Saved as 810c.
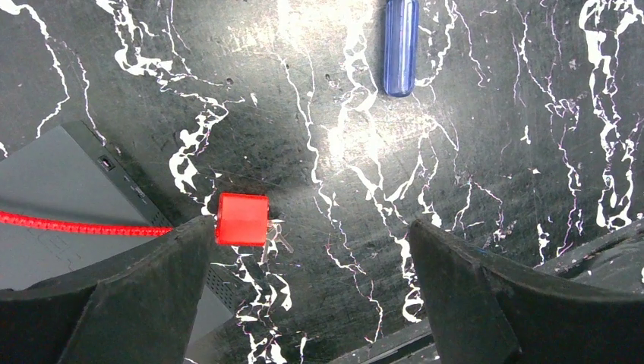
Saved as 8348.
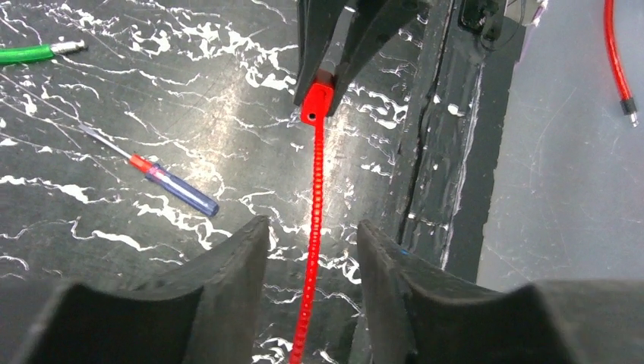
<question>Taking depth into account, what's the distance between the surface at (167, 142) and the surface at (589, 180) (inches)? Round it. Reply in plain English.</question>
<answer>Close to 24 in.</answer>
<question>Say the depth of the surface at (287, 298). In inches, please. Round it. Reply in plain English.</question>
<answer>Roughly 15 in from the viewpoint.</answer>
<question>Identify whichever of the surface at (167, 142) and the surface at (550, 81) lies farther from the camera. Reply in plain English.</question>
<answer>The surface at (550, 81) sits farther back.</answer>
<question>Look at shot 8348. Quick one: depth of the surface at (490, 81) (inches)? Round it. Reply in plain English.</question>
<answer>Roughly 19 in.</answer>
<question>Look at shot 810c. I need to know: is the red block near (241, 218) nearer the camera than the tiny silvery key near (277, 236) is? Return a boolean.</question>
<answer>true</answer>
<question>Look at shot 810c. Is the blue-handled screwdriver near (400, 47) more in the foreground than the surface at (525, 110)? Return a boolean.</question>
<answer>true</answer>
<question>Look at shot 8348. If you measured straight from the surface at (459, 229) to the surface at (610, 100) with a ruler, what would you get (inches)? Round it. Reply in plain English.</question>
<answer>The distance is about 15 in.</answer>
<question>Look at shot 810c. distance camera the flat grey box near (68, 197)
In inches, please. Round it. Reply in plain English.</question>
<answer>The depth is 7 in.</answer>
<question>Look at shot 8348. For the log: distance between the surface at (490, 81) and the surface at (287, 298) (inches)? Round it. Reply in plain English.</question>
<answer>About 17 in, straight-line.</answer>
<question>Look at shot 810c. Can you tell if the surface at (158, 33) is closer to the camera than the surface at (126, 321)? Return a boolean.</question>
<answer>false</answer>
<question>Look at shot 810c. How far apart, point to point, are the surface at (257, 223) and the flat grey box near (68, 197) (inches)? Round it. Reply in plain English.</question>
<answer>approx 4 in</answer>
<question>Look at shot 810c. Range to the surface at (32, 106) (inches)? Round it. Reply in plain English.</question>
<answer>7 in.</answer>
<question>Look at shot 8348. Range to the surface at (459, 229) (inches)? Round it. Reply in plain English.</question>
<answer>Its depth is about 18 in.</answer>
